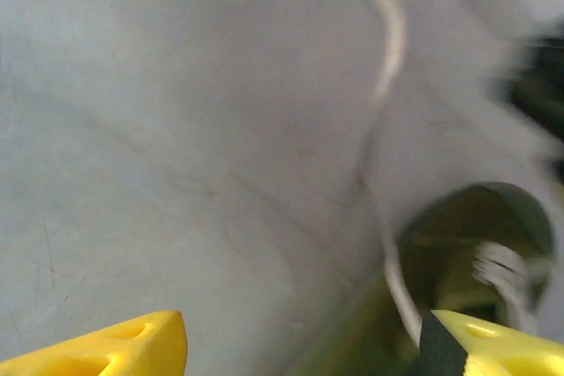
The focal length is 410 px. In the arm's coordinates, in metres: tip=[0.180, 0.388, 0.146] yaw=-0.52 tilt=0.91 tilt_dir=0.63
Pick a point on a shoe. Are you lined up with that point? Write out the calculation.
Shoe: at (359, 374)
Spot straight below the gripper: (180, 329)
Error right in the picture ≈ 0.079 m
Error up in the picture ≈ -0.022 m
Picture right, in the arm's axes = (cos(yaw), sin(yaw)) = (cos(-0.52), sin(-0.52)) = (0.868, -0.497)
Picture up, in the arm's axes = (-sin(yaw), cos(yaw)) = (0.497, 0.868)
Move = error right × picture right + error up × picture up = 0.079 × (0.868, -0.497) + (-0.022) × (0.497, 0.868) = (0.058, -0.058) m
Goal = tip + move = (0.180, 0.388) + (0.058, -0.058) = (0.238, 0.330) m
Distance to move = √(0.058² + (-0.058)²) = 0.082 m
Lined up (within 0.02 m)? 0.082 ≥ 0.02, so no
